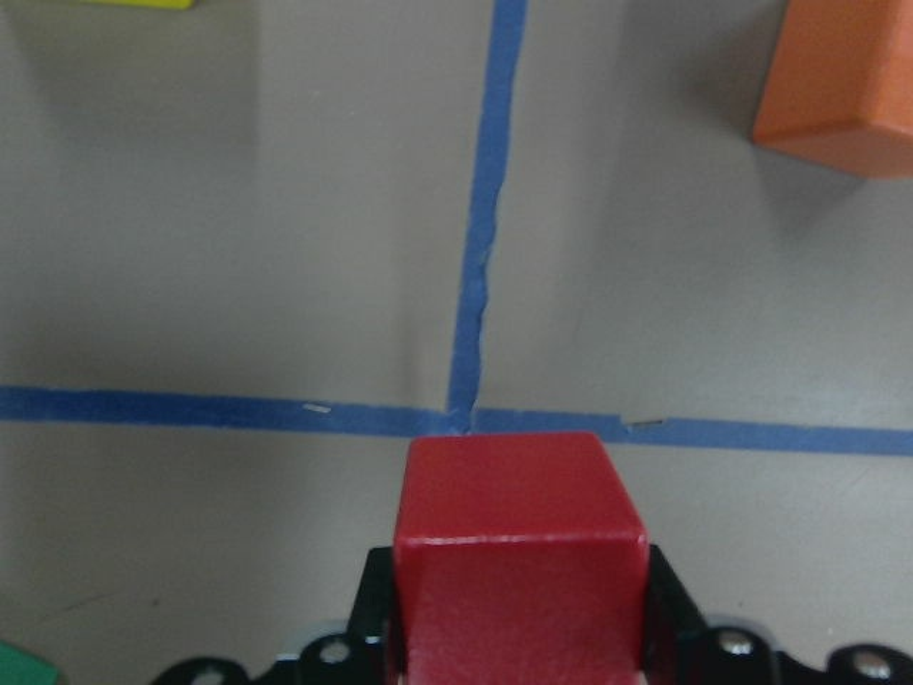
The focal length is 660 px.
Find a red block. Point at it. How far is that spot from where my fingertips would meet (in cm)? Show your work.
Where the fingertips would meet: at (511, 582), depth: about 16.0 cm
Red block: at (521, 550), depth: about 12.4 cm
Ahead = object depth - fingertip depth = 12.4 - 16.0 = -3.6 cm
Right of the fingertips: about -0.1 cm
Down from the fingertips: about -1.9 cm
Straight-line distance = sqrt(ahead^2 + right^2 + down^2) = sqrt((-3.6)^2 + (-0.1)^2 + (-1.9)^2) = 4.1 cm
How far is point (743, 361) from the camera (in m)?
0.220
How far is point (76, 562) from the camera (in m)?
0.195
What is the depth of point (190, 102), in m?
0.179
